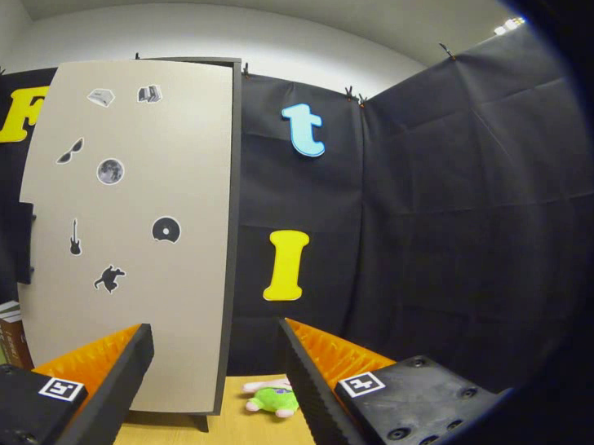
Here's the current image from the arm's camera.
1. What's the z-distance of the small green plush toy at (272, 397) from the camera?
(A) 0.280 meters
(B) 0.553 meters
(B) 0.553 meters
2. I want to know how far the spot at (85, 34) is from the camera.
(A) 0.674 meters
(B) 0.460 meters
(A) 0.674 meters
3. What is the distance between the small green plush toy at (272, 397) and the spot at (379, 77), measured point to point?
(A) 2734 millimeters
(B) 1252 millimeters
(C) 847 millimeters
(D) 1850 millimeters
(D) 1850 millimeters
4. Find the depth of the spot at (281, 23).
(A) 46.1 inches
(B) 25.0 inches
(A) 46.1 inches
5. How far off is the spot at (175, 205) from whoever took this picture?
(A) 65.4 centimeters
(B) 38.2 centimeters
(B) 38.2 centimeters
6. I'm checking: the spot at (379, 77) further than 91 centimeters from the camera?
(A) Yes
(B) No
(A) Yes
